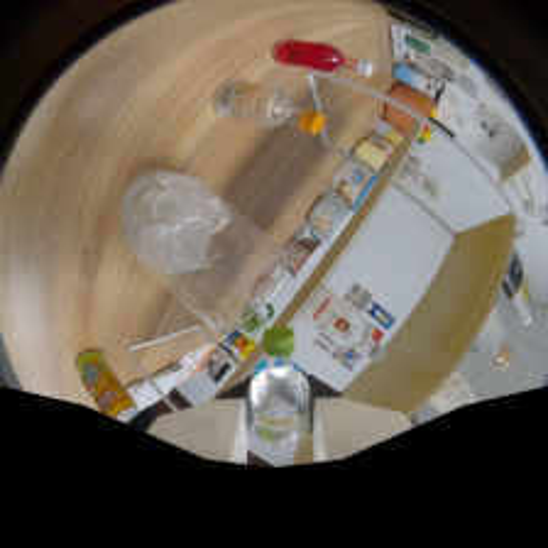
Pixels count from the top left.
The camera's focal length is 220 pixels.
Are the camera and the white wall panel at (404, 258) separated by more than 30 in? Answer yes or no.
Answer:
yes
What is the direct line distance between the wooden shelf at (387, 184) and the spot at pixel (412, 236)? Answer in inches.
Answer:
78.0
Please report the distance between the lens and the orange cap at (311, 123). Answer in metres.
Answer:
0.117
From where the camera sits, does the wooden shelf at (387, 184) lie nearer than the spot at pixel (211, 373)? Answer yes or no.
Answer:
yes
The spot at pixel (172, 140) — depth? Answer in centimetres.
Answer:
13.7
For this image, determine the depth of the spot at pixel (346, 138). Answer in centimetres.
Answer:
42.6
